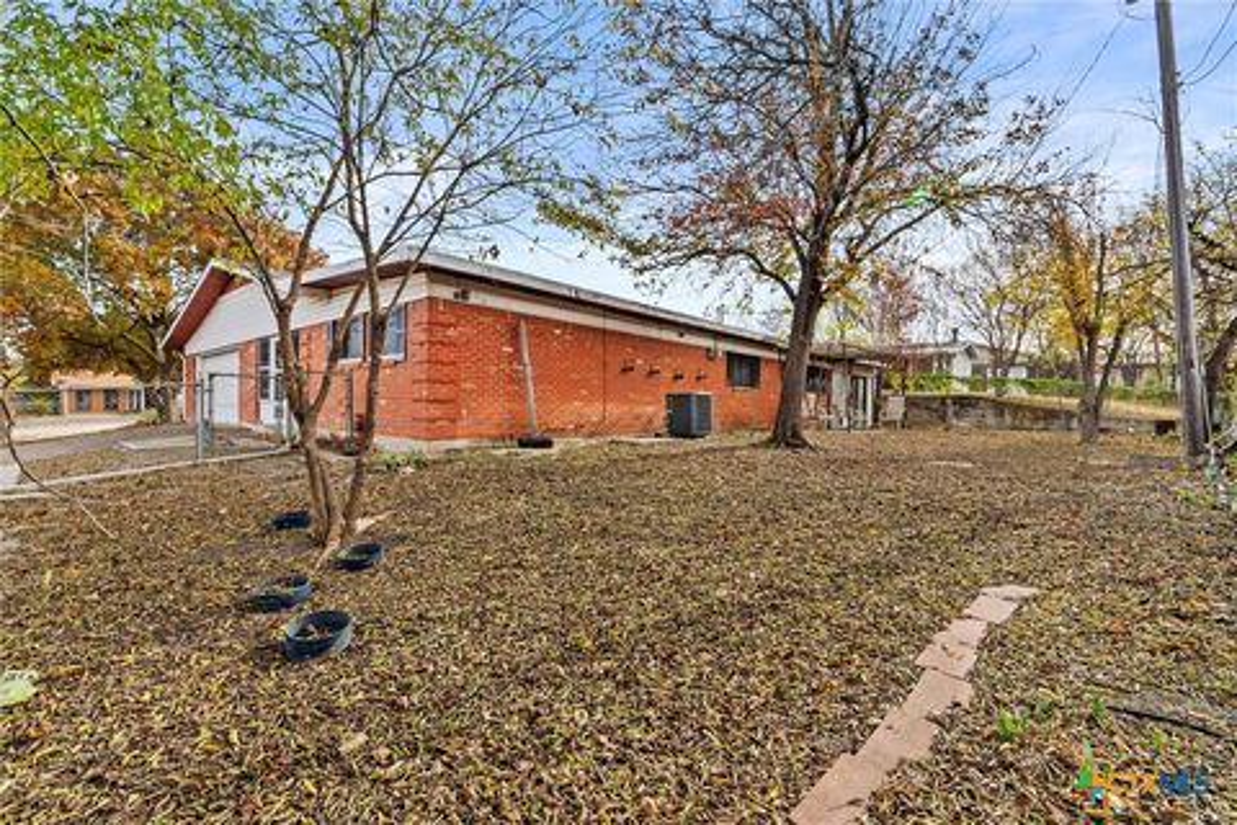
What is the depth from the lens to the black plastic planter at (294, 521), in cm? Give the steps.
Edges: (270, 521), (312, 518)
Physical size parallel to the image plane ≈ 31.2 cm
Apparent size = √((312 − 270)² + (521 − 518)²) = 42 px
Focal length ≈ 560 px
Depth = focal length × physical size ÷ apparent size = 560 × 31.2 ÷ 42 = 416.0 cm
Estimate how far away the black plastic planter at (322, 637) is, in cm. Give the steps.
Edges: (281, 641), (354, 626)
Physical size parallel to the image plane ≈ 30.3 cm
Apparent size = √((354 − 281)² + (641 − 626)²) = 75 px
Depth = focal length × physical size ÷ apparent size = 560 × 30.3 ÷ 75 = 226.2 cm
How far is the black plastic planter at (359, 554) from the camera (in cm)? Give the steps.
Edges: (333, 560), (384, 551)
Physical size parallel to the image plane ≈ 30.1 cm
Apparent size = √((384 − 333)² + (560 − 551)²) = 52 px
Depth = focal length × physical size ÷ apparent size = 560 × 30.1 ÷ 52 = 324.2 cm
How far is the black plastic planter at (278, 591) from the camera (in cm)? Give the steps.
Edges: (248, 610), (310, 579)
Physical size parallel to the image plane ≈ 34.4 cm
Apparent size = √((310 − 248)² + (610 − 579)²) = 69 px
Depth = focal length × physical size ÷ apparent size = 560 × 34.4 ÷ 69 = 279.2 cm
